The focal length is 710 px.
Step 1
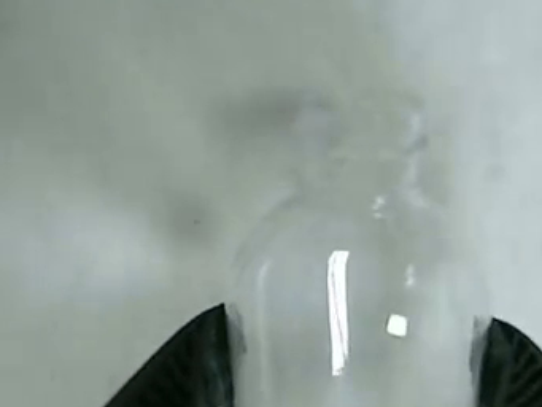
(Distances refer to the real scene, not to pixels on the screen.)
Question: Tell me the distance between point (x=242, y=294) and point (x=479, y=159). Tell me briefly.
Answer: Just about 0.05 m.

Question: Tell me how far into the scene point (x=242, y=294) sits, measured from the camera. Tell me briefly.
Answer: Depth: 0.14 m.

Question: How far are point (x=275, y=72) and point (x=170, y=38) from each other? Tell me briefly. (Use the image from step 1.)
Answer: Estimated: 0.02 m.

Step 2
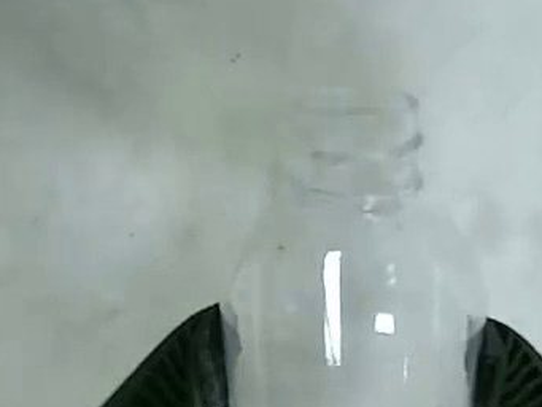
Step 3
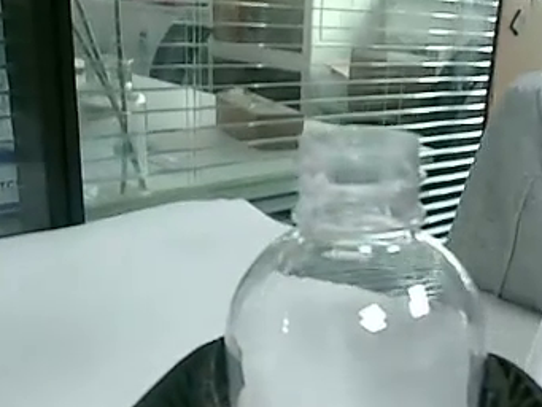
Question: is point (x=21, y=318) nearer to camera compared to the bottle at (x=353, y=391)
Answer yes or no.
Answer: No

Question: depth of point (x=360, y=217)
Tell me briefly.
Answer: Point (x=360, y=217) sits about 0.12 m away.

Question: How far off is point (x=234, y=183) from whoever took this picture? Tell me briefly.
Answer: About 0.90 m from the camera.

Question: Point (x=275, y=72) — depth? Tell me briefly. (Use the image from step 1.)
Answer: The camera is 0.13 m from point (x=275, y=72).

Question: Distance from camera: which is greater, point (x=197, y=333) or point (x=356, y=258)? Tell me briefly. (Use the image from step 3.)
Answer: Point (x=197, y=333), I'd say.

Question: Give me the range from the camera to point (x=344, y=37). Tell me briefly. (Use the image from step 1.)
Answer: I'd estimate 0.13 m.

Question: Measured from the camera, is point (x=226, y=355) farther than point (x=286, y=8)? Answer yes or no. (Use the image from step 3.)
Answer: No

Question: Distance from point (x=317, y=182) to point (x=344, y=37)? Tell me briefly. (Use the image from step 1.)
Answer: Close to 0.03 m.

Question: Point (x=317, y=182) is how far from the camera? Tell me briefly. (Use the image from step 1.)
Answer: 0.13 m from the camera.

